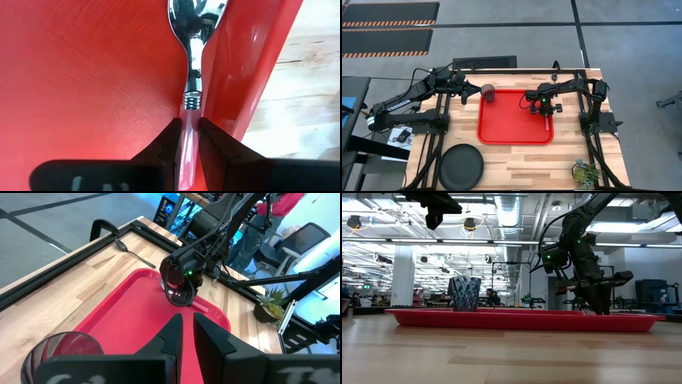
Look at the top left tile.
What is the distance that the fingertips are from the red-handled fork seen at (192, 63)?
4 cm

